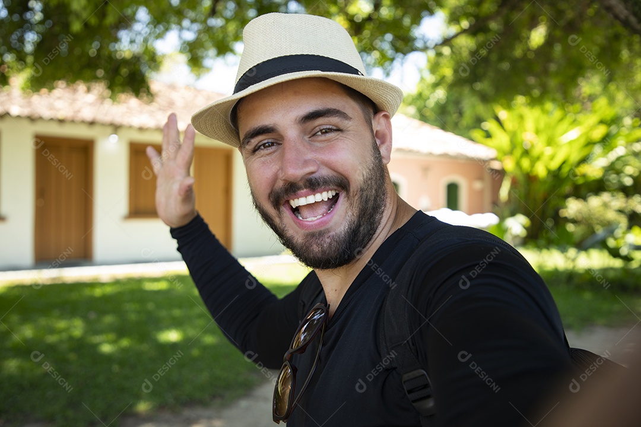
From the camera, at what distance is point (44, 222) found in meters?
11.5

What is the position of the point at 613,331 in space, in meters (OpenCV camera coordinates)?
(3.70, 1.49, 6.65)

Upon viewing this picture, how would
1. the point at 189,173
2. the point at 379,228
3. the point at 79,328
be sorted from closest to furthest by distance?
the point at 379,228
the point at 189,173
the point at 79,328

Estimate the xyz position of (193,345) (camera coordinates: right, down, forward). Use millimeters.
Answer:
(-1404, 1463, 5840)

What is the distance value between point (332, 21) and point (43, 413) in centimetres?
384

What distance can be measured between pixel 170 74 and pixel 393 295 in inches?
324

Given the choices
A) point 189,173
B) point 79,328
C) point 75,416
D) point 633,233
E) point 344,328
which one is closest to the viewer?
point 344,328

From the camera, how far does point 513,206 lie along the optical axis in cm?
1366

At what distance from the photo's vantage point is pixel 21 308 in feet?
23.3

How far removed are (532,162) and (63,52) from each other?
9.64m

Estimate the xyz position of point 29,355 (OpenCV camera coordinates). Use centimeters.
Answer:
(-293, 143, 531)

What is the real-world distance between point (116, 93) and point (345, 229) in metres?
4.87

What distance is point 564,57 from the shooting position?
19.3ft

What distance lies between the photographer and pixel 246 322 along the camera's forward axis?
7.43ft

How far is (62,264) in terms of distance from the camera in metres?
11.4

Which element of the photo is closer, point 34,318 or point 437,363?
point 437,363

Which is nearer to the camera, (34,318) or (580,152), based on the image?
(34,318)

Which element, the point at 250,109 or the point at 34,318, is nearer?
the point at 250,109

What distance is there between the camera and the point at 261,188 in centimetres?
169

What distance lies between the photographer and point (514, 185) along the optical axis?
13.5 meters

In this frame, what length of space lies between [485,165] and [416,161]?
7.95 feet

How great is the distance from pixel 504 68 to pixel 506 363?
5.61 metres

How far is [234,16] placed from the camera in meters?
4.94
